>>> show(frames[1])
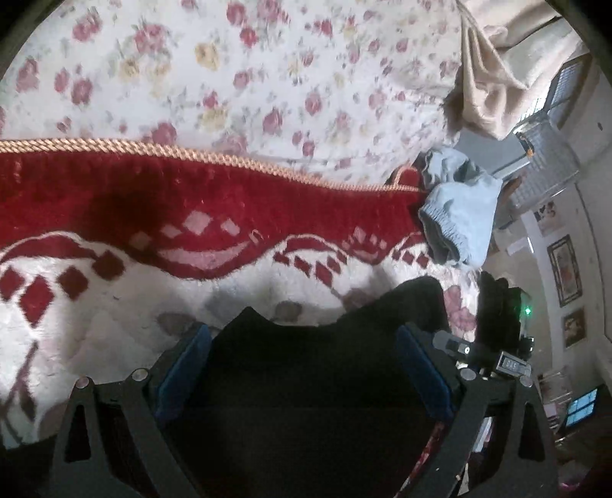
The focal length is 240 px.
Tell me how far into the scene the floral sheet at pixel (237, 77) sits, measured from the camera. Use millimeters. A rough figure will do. approx. 162 mm
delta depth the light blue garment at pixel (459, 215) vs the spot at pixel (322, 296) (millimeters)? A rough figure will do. approx. 151 mm
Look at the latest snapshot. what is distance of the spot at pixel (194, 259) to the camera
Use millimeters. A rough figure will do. approx. 171 mm
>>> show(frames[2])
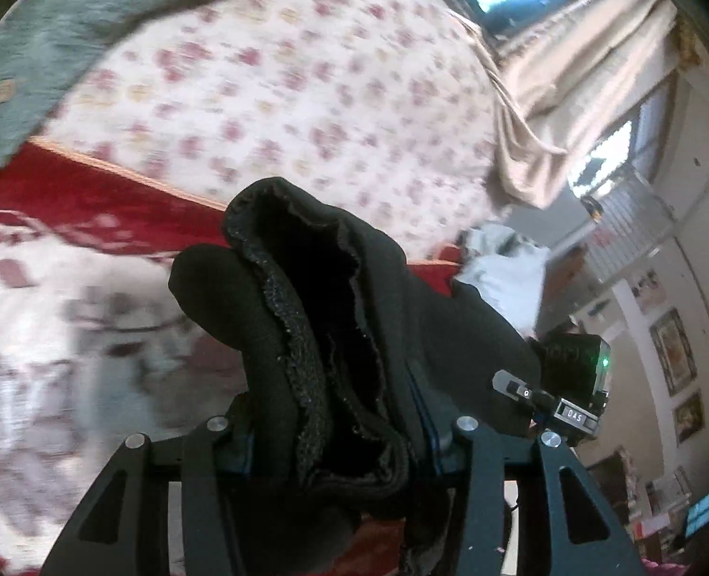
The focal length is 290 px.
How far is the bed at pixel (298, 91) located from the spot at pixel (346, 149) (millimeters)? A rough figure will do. approx. 128 mm
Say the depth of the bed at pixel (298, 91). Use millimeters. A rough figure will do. approx. 336 mm
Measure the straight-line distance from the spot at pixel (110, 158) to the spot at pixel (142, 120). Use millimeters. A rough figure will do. approx. 59 mm
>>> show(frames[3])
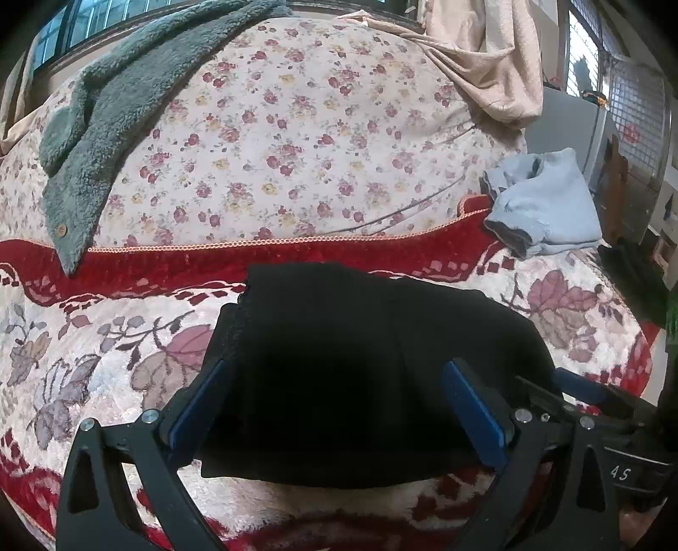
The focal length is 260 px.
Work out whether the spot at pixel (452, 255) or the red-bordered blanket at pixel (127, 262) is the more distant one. the spot at pixel (452, 255)
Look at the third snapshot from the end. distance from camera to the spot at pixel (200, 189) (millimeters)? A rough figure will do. approx. 202 mm
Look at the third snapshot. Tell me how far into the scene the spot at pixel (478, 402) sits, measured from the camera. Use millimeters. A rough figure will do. approx. 72 mm
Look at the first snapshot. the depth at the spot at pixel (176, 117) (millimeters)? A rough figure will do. approx. 153 mm
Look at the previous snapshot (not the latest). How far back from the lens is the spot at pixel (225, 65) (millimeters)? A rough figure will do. approx. 259 mm
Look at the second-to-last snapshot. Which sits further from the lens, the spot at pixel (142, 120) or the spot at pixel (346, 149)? the spot at pixel (346, 149)
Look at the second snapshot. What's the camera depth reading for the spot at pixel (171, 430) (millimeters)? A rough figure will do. approx. 170 mm
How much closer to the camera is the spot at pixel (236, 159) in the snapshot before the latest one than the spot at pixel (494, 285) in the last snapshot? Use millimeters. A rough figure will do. 77 mm
